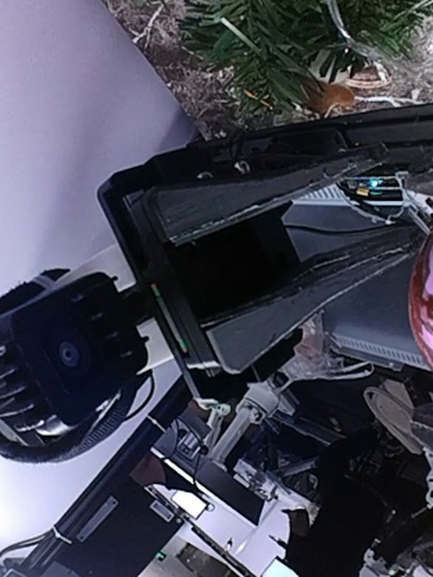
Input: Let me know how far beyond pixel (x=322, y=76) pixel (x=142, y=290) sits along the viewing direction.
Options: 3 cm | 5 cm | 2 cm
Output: 3 cm
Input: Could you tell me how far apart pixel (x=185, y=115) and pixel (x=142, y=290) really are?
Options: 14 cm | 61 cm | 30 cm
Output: 61 cm
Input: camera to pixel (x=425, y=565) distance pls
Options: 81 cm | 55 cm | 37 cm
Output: 81 cm
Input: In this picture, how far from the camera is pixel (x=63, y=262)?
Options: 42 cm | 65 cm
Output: 65 cm
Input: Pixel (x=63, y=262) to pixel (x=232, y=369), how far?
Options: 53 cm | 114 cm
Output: 53 cm
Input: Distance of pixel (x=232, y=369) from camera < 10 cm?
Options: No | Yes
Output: No
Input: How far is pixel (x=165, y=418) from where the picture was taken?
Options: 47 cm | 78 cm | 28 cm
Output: 78 cm
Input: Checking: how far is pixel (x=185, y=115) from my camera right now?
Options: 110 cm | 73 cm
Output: 73 cm
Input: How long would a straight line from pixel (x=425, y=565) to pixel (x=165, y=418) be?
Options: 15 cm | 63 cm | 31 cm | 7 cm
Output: 63 cm
